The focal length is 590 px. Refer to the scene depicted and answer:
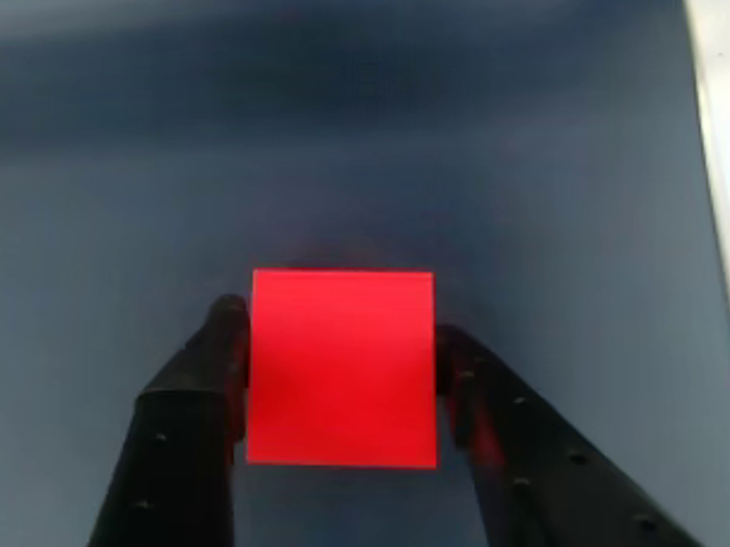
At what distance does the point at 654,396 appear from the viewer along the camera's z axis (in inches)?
6.72

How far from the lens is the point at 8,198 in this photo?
0.162 m

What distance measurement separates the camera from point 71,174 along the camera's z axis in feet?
0.527

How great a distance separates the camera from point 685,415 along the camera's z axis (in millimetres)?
172

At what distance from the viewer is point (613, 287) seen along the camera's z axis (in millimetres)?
167

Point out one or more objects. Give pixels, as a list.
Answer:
- red cube (340,365)

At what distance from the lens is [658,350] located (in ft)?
0.556

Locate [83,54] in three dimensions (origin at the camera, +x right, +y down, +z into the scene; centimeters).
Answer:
(-8.1, -6.2, 15.6)

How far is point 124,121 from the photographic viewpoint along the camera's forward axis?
15.9cm

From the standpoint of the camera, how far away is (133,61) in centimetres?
15.6
